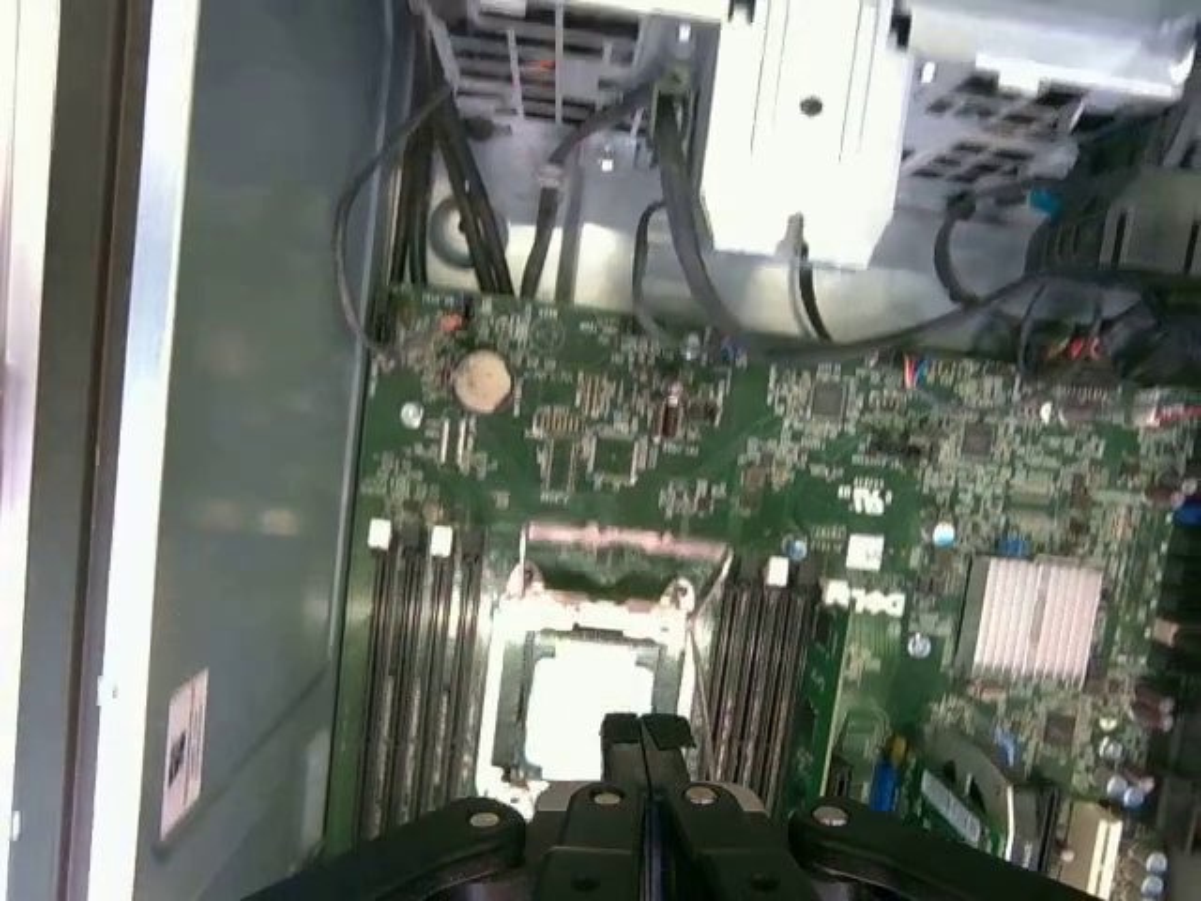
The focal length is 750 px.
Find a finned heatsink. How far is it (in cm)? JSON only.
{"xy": [1033, 609], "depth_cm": 27.0}
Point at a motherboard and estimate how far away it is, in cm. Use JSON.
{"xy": [882, 567], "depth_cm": 27.6}
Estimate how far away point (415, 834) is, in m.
0.10
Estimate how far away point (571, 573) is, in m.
0.27
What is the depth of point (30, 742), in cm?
11.4
